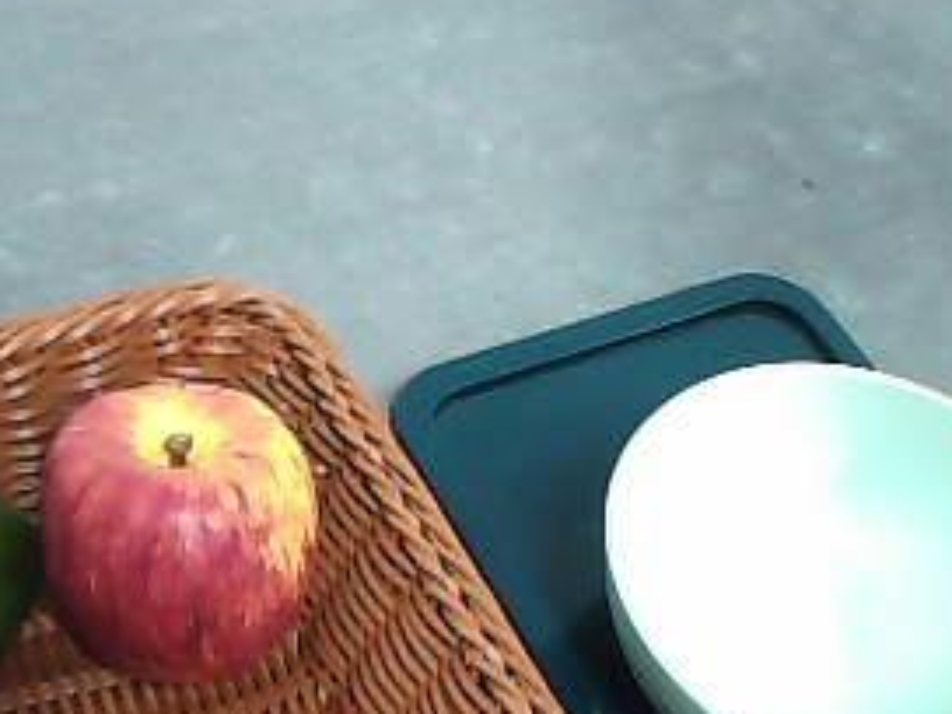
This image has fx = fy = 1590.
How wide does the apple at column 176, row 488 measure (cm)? approximately 6.7 centimetres
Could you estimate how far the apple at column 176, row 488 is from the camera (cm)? approximately 38.1 centimetres
